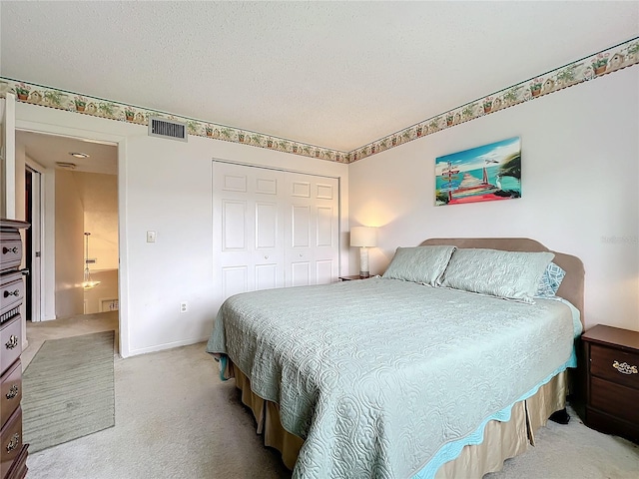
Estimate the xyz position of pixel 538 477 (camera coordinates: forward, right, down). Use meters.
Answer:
(1.38, 1.05, 1.14)

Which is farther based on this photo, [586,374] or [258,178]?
[258,178]

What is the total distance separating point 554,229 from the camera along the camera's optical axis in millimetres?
2201

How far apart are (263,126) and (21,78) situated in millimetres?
1988

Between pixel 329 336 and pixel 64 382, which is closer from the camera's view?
pixel 329 336

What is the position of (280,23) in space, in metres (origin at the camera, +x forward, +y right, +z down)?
(1.69, -0.23, -1.27)

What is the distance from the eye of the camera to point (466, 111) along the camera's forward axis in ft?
9.05

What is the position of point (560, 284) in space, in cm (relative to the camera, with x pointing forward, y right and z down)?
(211, 176, 33)

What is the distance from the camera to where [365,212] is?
3.99 m

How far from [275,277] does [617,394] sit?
3.09 m

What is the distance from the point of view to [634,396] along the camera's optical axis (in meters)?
1.58

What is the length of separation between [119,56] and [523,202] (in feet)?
10.6

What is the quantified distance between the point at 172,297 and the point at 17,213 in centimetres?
184

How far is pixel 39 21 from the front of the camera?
1.68m

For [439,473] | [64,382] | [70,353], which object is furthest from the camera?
[70,353]

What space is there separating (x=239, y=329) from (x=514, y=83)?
2852mm

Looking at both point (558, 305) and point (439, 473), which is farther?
point (558, 305)

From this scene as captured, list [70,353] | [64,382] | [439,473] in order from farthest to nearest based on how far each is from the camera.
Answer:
[70,353] > [64,382] > [439,473]

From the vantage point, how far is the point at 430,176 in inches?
122

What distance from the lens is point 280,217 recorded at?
12.3 ft

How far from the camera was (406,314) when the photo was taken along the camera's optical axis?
1584 millimetres

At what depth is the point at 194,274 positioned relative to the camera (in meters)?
3.15

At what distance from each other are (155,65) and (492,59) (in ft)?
7.99
